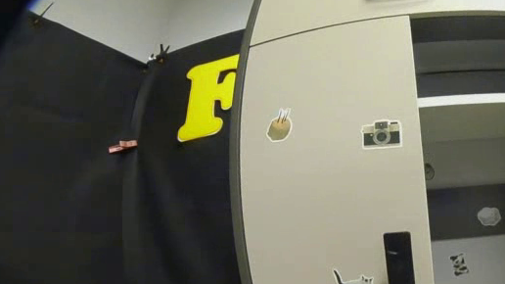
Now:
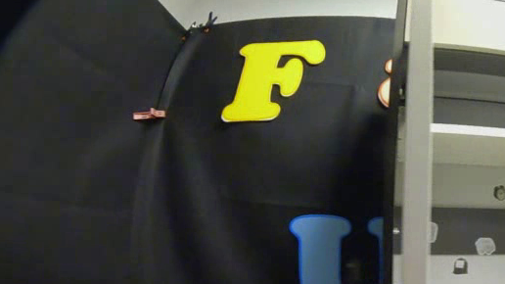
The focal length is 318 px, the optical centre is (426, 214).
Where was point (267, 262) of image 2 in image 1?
[229, 264]
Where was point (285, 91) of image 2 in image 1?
[224, 105]
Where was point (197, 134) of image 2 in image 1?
[162, 156]
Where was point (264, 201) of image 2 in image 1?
[219, 208]
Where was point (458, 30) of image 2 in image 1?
[300, 16]
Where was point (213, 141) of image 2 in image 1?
[175, 160]
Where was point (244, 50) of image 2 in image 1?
[190, 73]
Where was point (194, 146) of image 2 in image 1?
[161, 167]
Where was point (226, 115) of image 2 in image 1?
[181, 135]
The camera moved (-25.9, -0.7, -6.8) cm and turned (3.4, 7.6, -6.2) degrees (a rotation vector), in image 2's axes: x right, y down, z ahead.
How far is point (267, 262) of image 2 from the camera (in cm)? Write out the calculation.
Same point in image 1: (229, 264)
Lens distortion: too large to triangulate
Depth by eye ≈ 74.6 cm
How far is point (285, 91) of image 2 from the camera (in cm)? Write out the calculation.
Same point in image 1: (224, 105)
Lens distortion: too large to triangulate
Depth by eye ≈ 75.9 cm
